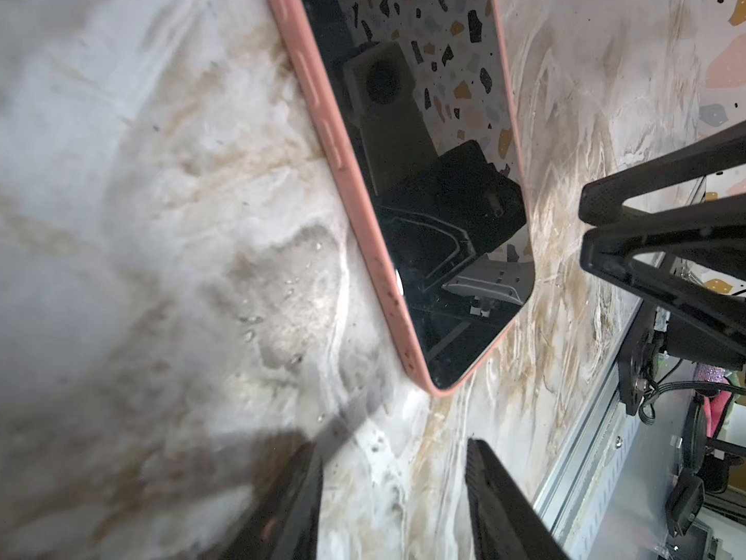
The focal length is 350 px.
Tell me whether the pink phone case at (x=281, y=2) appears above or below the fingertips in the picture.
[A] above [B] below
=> [A]
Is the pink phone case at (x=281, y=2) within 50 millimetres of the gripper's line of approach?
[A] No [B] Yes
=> [A]
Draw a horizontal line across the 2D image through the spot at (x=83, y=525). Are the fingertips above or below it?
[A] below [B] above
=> [B]
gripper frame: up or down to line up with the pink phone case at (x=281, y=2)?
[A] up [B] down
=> [A]
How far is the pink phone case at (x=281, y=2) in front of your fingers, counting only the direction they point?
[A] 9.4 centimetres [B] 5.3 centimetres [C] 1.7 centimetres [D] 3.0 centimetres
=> [D]
